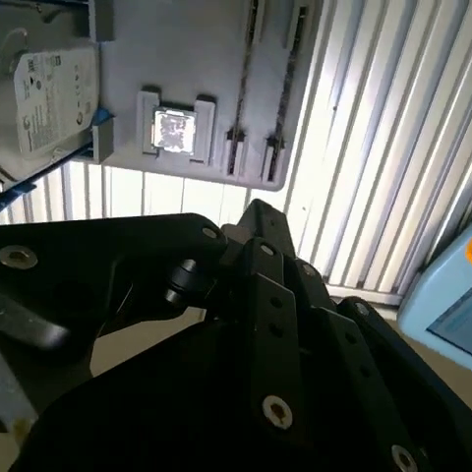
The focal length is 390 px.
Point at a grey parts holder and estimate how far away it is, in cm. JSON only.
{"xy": [204, 78], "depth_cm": 32.3}
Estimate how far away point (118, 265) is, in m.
0.08
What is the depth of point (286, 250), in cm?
13.2
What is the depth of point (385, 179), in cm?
37.1
